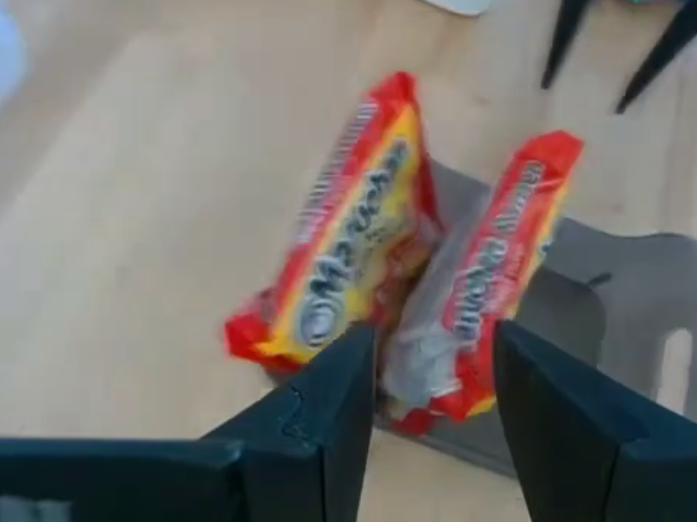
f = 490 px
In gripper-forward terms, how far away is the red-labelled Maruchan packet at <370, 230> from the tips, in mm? Roughly 86 millimetres
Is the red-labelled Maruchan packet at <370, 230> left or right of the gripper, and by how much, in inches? Left 0.6 inches
